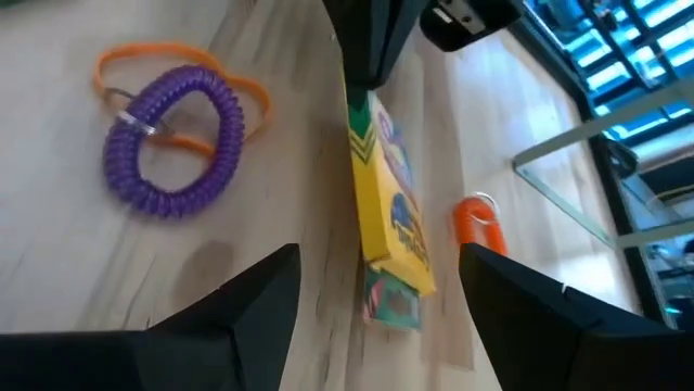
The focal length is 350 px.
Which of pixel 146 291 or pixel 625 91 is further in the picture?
pixel 625 91

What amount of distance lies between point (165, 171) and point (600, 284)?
401 mm

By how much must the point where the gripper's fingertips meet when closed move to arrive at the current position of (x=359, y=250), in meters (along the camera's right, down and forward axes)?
(-0.008, 0.010, 0.064)

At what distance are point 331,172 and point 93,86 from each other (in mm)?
103

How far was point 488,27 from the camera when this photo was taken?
0.709ft

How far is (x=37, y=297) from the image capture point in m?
0.095

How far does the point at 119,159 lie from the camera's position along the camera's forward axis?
112 mm

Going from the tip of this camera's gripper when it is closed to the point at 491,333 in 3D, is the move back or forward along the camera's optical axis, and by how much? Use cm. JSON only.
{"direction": "back", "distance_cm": 2.2}

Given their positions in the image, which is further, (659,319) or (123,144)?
(659,319)

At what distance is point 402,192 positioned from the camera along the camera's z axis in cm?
16.2

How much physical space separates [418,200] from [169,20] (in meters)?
0.159

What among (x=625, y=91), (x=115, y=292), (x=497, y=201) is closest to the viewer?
(x=115, y=292)

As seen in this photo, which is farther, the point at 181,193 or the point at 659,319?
the point at 659,319

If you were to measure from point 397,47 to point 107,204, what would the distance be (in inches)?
5.08

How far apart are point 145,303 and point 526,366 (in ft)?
0.357

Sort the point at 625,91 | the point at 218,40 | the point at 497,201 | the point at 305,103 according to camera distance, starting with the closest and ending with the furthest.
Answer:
the point at 218,40
the point at 305,103
the point at 497,201
the point at 625,91

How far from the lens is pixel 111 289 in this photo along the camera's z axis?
106mm

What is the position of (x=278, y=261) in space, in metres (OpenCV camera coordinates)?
(-0.020, 0.017, 0.090)

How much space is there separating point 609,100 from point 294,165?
10.794 feet

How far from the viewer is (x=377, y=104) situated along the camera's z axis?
0.167m

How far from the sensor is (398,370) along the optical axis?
0.160 metres

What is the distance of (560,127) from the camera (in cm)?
46.8

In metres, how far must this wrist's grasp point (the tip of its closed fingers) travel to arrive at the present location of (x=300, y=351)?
0.059

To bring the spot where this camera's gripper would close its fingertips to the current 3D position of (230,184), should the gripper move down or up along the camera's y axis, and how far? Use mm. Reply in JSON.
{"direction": "up", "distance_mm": 22}

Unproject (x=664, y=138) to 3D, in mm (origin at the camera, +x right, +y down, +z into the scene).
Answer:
(3045, -532, 3421)

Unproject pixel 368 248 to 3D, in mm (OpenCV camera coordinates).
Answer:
(5, 19, 122)

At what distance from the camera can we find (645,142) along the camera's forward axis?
11.506 feet
